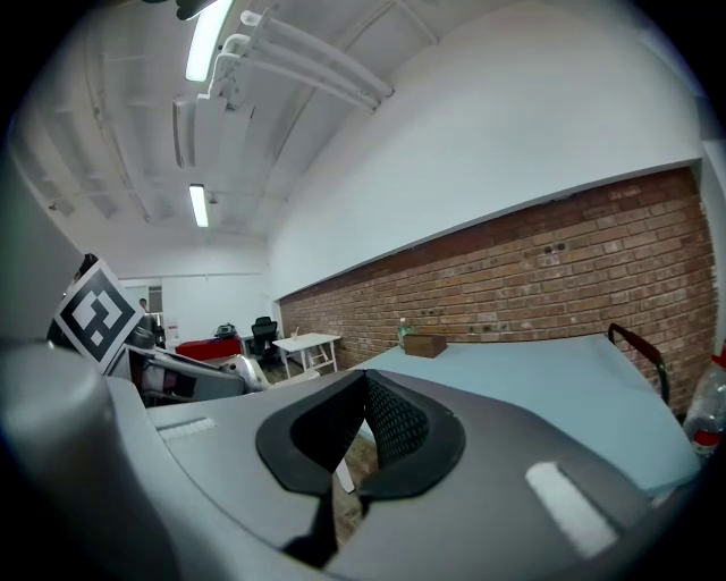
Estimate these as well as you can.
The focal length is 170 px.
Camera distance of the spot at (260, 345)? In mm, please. Roughly 2880 mm
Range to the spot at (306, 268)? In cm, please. Roughly 213.7 cm
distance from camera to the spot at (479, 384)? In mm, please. Roughly 490 mm
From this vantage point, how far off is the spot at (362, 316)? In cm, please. Roughly 159.5 cm
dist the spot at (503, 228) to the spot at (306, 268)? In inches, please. Roughly 80.2 in
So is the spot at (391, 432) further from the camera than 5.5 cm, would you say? Yes
